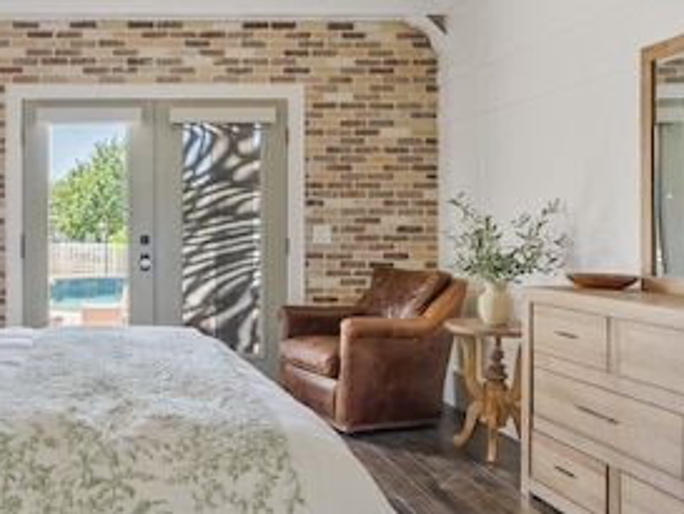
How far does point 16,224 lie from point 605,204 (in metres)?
3.34

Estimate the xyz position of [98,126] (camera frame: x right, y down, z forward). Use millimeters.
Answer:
(-1579, -852, 4957)

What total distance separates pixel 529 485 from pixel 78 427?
247 cm

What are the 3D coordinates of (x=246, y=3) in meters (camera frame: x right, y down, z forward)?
(-0.62, -1.62, 5.05)

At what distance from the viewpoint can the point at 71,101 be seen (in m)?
4.87

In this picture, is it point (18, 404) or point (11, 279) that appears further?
point (11, 279)

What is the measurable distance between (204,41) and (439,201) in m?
1.87

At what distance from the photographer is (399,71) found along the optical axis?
5415 mm

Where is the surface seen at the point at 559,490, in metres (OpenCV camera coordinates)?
(0.81, 0.90, 3.32)

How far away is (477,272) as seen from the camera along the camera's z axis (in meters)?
4.24

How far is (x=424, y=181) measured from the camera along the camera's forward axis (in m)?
5.48

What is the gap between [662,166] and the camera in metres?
3.44

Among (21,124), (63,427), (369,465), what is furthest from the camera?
(21,124)

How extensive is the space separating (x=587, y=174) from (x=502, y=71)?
1.00m

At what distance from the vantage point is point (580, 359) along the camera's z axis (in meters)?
3.24

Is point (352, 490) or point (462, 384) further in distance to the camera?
point (462, 384)

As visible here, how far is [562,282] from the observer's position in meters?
4.17

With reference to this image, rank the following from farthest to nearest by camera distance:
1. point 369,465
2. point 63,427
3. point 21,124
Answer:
point 21,124 → point 369,465 → point 63,427

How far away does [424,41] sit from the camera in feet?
17.9

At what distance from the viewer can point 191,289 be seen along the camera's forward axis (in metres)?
5.12

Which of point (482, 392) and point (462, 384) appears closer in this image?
point (482, 392)

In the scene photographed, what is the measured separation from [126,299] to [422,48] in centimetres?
255

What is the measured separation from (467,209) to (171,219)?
182cm
